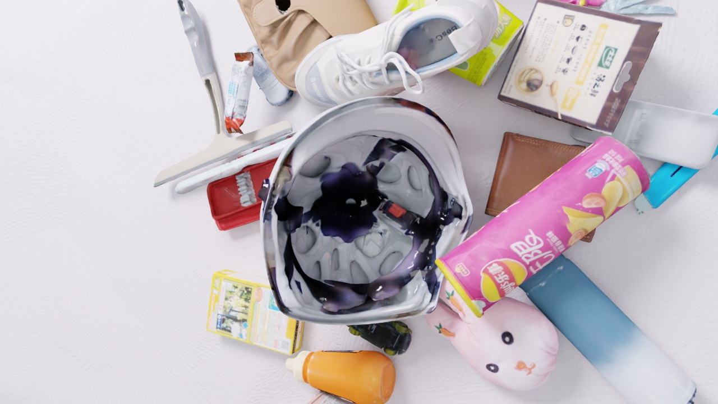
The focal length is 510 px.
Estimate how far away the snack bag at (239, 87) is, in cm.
65.9
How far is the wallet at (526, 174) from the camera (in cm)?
57.9
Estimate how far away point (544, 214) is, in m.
0.48
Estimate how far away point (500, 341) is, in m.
0.56
